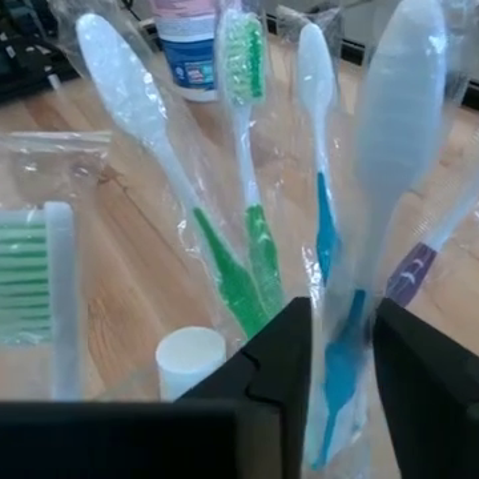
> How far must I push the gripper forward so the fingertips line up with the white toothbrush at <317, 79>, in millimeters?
About 69 mm
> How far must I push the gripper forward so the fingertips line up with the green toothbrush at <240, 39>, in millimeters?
About 54 mm
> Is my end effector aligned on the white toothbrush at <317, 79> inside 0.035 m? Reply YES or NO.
NO
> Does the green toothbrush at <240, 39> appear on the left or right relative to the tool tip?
Left
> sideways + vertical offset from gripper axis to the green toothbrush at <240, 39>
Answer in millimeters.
Left: 30 mm, then up: 68 mm
